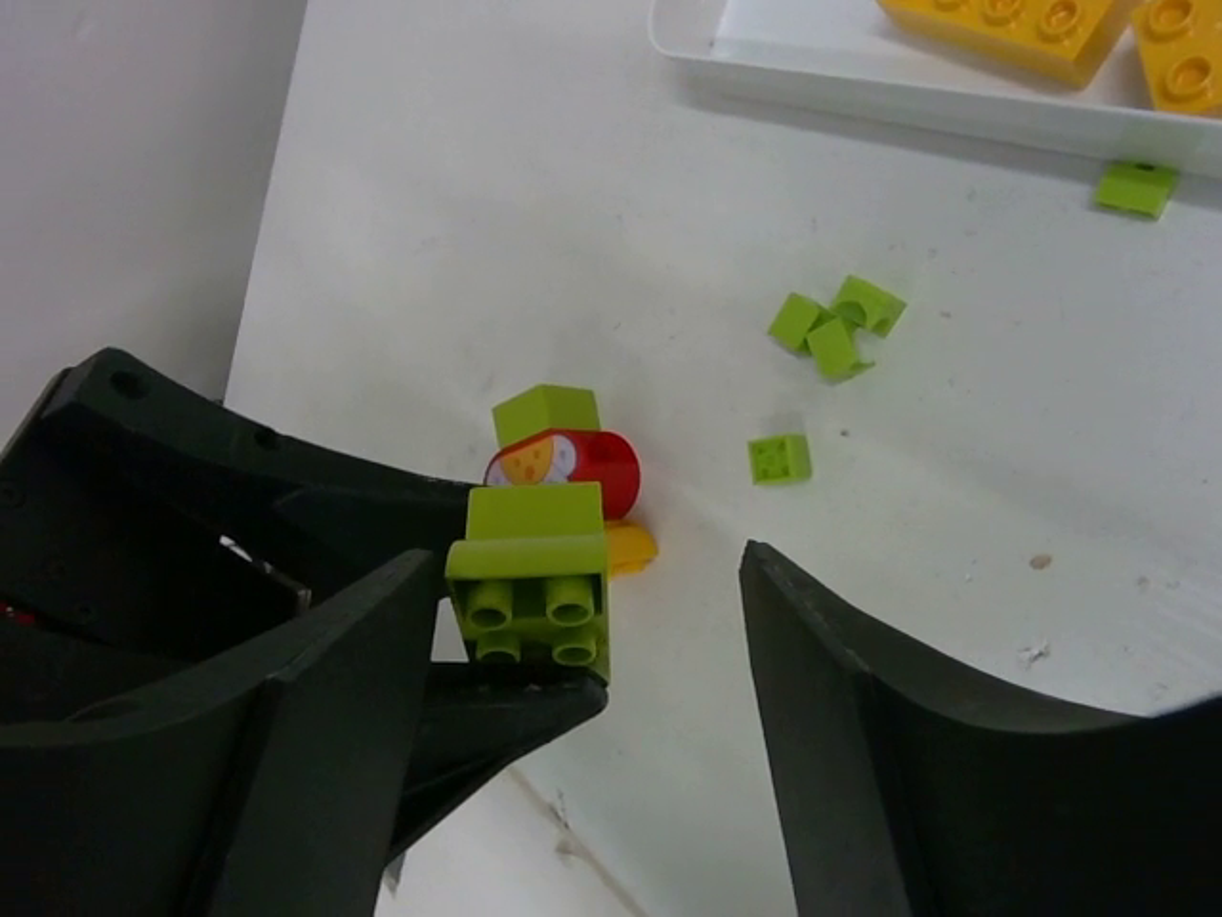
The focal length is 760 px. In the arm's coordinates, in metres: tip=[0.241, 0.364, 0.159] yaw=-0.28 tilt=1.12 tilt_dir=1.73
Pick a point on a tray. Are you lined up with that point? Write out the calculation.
Tray: at (829, 56)
Where the gripper would land, going straight down: (867, 544)
Offset right in the picture: about 0.000 m
Offset up in the picture: about 0.164 m
Picture right, in the arm's axes = (cos(yaw), sin(yaw)) = (cos(-0.28), sin(-0.28)) = (0.961, -0.276)
Picture up, in the arm's axes = (-sin(yaw), cos(yaw)) = (0.276, 0.961)
Move = offset right * picture right + offset up * picture up = 0.000 * (0.961, -0.276) + 0.164 * (0.276, 0.961) = (0.045, 0.158) m
Target = tip + move = (0.241, 0.364) + (0.045, 0.158) = (0.286, 0.522) m
Length of the move = sqrt(0.045^2 + 0.158^2) = 0.164 m
Lined up (within 0.02 m)? 0.164 >= 0.02, so no
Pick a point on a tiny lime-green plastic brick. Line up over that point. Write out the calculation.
Tiny lime-green plastic brick: at (778, 457)
Where the gripper would land, going straight down: (867, 544)
Offset right in the picture: about -0.023 m
Offset up in the picture: about 0.030 m
Picture right, in the arm's axes = (cos(yaw), sin(yaw)) = (cos(-0.28), sin(-0.28)) = (0.961, -0.276)
Picture up, in the arm's axes = (-sin(yaw), cos(yaw)) = (0.276, 0.961)
Move = offset right * picture right + offset up * picture up = -0.023 * (0.961, -0.276) + 0.030 * (0.276, 0.961) = (-0.014, 0.035) m
Target = tip + move = (0.241, 0.364) + (-0.014, 0.035) = (0.227, 0.399) m
Length of the move = sqrt((-0.014)^2 + 0.035^2) = 0.038 m
Already lined up (within 0.02 m)? 0.038 >= 0.02, so no
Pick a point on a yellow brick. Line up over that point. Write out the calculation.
Yellow brick: at (1058, 39)
Where the gripper would land, going straight down: (867, 544)
Offset right in the picture: about 0.069 m
Offset up in the picture: about 0.129 m
Picture right, in the arm's axes = (cos(yaw), sin(yaw)) = (cos(-0.28), sin(-0.28)) = (0.961, -0.276)
Picture up, in the arm's axes = (-sin(yaw), cos(yaw)) = (0.276, 0.961)
Move = offset right * picture right + offset up * picture up = 0.069 * (0.961, -0.276) + 0.129 * (0.276, 0.961) = (0.102, 0.105) m
Target = tip + move = (0.241, 0.364) + (0.102, 0.105) = (0.343, 0.469) m
Length of the move = sqrt(0.102^2 + 0.105^2) = 0.146 m
Already lined up (within 0.02 m)? 0.146 >= 0.02, so no
